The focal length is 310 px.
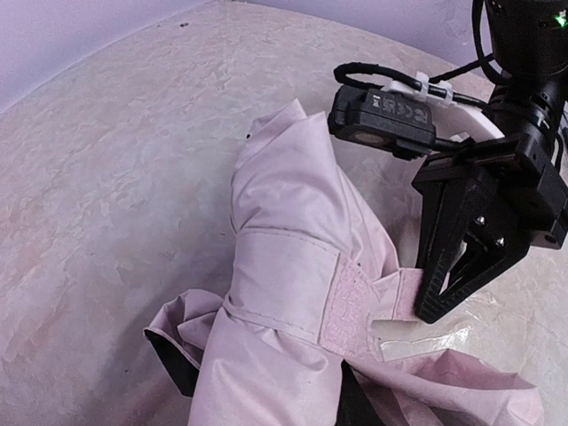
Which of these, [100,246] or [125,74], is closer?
[100,246]

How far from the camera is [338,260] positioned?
0.089 metres

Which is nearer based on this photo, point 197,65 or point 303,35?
point 197,65

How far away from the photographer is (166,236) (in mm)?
199

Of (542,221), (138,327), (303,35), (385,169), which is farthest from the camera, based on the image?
(303,35)

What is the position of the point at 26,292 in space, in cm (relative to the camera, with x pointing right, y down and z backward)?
(-17.9, 5.5, -16.0)

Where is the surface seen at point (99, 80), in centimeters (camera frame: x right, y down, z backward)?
(-23.7, -17.1, -32.9)

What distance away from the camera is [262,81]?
0.330m

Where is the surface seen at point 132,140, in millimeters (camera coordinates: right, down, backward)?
(-138, -66, -257)

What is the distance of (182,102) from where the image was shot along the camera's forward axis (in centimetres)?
29.7

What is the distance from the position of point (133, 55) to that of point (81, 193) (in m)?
0.266

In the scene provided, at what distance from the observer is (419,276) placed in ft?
0.512

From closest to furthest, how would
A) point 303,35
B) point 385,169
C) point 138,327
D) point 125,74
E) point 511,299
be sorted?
point 138,327, point 511,299, point 385,169, point 125,74, point 303,35

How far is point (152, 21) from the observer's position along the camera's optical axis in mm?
490

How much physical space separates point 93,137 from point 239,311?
26.8 centimetres

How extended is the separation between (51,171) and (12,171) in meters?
0.057

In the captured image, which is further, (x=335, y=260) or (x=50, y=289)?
(x=50, y=289)

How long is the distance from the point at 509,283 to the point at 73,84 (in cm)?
52.0

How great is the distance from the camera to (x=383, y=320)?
173mm

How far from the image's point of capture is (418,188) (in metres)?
0.193

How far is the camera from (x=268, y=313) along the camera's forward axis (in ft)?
0.257

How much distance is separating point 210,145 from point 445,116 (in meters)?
0.184

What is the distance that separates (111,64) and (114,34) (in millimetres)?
146
